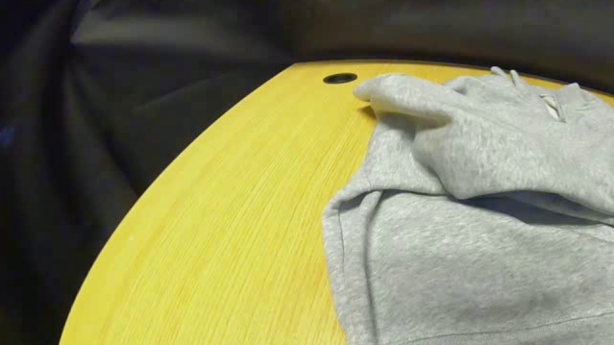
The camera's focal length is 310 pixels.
Measure how much further back the yellow wooden table @ (205,271) is relative to the grey sweatshirt @ (521,252). In m, please.

0.061

The point at (243,332) — depth? In m, please.

0.157

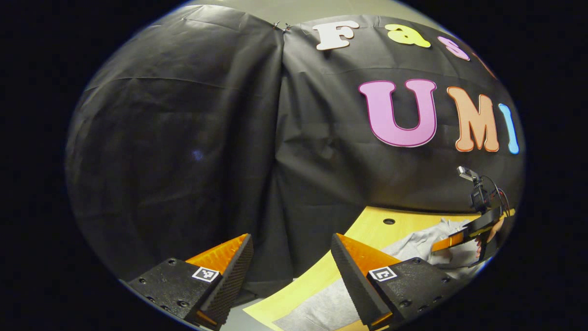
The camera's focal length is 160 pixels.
Measure how much further back the point at (406,90) is relative to the point at (197,121). In m, please.

0.063

The point at (413,230) — depth? In m, please.

0.396

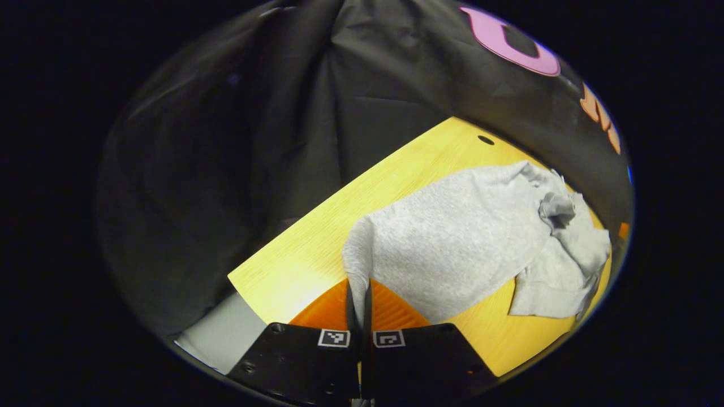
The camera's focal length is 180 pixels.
Measure how much further back the point at (283,102) is relative to the point at (238,278). In m, please.

0.244

The grey garment @ (464,238) — depth? In m, please.

0.176

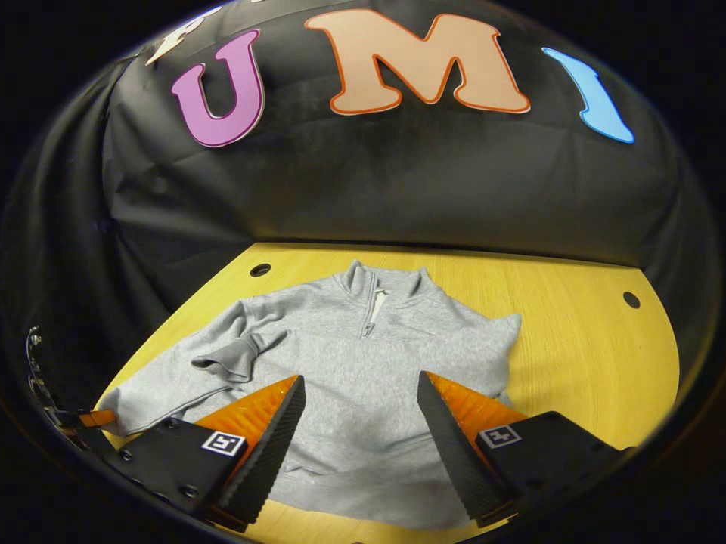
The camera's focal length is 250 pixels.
Measure how much further back the point at (333,179) is relative to the garment @ (356,363). In m, please.

0.152

The point at (406,372) — depth? In m, please.

0.269

